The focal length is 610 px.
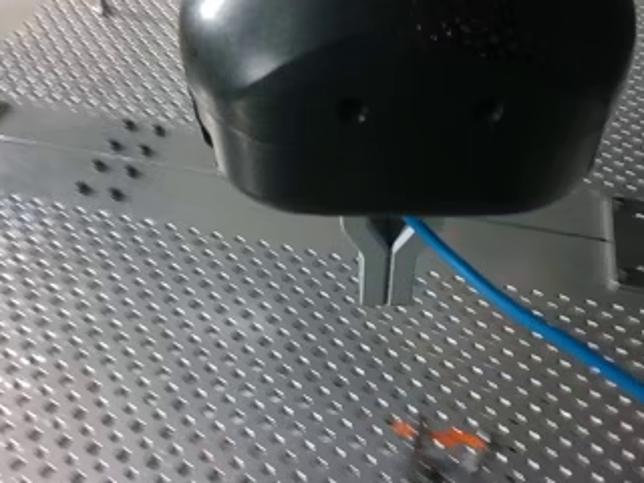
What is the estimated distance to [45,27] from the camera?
2.352 ft

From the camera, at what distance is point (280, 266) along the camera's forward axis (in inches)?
19.08

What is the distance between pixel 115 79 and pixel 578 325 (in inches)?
19.94

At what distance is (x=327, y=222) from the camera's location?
1.690ft

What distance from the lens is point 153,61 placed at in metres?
0.673

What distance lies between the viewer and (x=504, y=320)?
0.448 meters

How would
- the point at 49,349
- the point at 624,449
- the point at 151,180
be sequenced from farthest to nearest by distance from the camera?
the point at 151,180
the point at 49,349
the point at 624,449

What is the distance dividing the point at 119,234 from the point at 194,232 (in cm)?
5.9

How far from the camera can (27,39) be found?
70.1 cm

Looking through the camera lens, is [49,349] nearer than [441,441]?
No

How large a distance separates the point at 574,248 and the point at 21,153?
0.493m

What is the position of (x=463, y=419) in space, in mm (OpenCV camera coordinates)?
(93, 117, 397)

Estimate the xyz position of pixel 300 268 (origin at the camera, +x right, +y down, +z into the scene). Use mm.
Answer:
(-17, 21, 482)

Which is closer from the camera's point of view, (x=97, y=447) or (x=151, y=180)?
(x=97, y=447)

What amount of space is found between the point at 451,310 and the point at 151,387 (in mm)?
220

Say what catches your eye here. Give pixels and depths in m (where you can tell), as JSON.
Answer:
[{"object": "cable", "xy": [552, 337]}, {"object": "orange-tabbed clip", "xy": [441, 443], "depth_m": 0.387}]

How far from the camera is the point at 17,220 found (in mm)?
514

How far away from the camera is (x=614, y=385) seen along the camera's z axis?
41.4 centimetres
